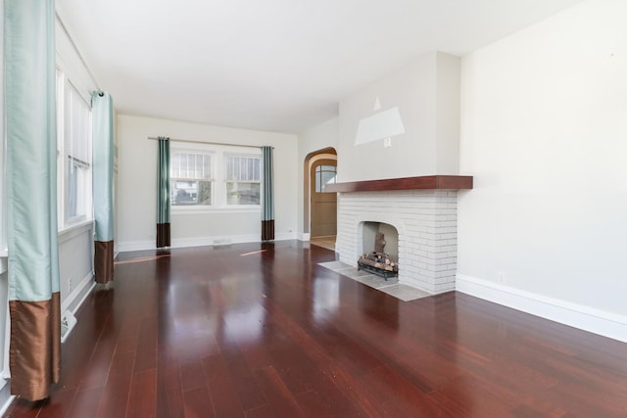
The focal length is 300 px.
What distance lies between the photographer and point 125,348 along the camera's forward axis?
2.20 metres

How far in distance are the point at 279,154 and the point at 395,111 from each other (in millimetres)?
4063

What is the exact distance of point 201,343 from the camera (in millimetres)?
2281

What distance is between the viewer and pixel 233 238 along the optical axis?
7055 millimetres

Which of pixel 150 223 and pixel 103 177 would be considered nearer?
pixel 103 177

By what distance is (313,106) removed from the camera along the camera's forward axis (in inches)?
207

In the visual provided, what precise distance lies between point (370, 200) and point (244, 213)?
3724 mm

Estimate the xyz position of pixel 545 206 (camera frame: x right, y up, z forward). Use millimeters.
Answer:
(2161, 27, 2777)

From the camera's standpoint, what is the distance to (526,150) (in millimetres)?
2906

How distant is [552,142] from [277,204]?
5.68 meters

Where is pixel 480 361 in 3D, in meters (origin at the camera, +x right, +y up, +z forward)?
(1.14, -1.04, 2.03)

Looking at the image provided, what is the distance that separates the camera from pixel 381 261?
4.20 m

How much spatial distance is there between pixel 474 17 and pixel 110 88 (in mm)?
4755

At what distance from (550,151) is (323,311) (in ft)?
8.48

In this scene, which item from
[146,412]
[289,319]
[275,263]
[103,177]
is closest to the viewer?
[146,412]

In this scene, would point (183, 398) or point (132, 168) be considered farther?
point (132, 168)

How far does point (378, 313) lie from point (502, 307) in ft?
4.22

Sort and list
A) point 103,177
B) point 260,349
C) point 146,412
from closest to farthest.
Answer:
point 146,412 < point 260,349 < point 103,177

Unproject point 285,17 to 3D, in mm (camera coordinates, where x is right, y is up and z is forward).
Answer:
(-250, 1720, 2668)

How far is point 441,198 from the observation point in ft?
11.3

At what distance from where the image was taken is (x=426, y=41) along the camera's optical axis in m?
3.10

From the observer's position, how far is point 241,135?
6.99m

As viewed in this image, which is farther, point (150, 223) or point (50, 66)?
point (150, 223)
